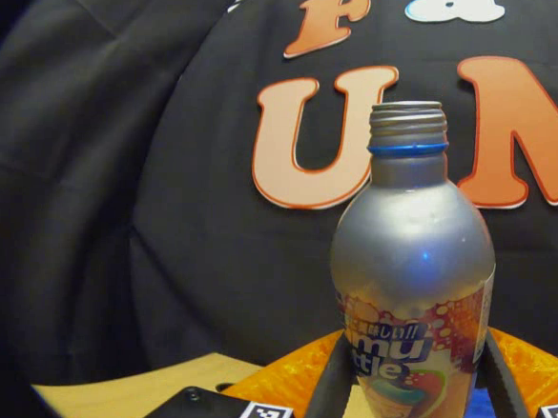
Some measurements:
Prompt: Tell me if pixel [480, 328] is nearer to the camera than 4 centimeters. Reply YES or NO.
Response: NO

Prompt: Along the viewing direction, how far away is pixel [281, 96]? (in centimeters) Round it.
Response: around 65 centimeters

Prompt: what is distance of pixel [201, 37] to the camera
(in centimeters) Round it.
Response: around 87 centimeters

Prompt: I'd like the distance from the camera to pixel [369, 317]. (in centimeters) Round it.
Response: around 10 centimeters

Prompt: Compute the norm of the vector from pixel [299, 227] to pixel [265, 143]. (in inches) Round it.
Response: around 9 inches

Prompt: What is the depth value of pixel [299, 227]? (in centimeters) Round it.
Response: around 54 centimeters

